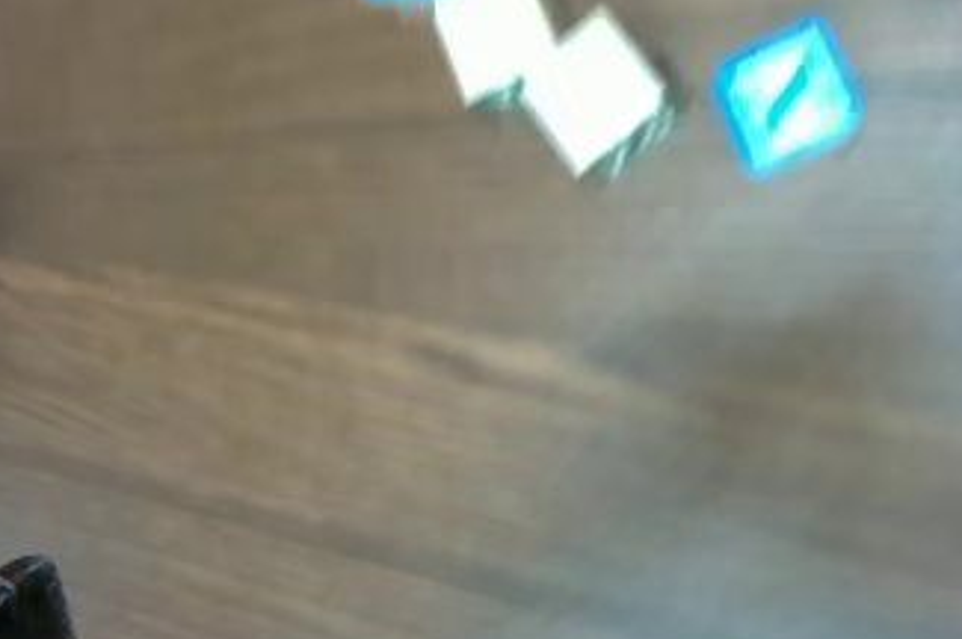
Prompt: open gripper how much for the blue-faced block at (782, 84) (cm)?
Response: A grasp on the blue-faced block at (782, 84) requires a jaw opening of about 3 cm.

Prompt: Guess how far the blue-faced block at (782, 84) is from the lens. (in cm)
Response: The depth of the blue-faced block at (782, 84) is 24 cm.

